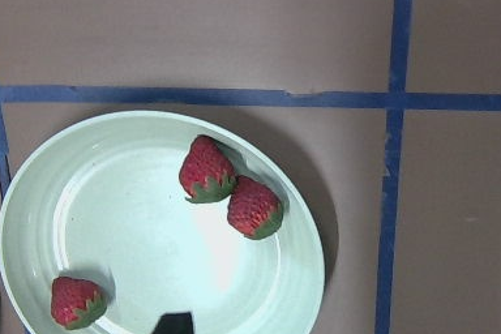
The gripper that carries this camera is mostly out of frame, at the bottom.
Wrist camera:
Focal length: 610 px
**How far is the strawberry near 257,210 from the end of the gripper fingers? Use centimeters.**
19.1 cm

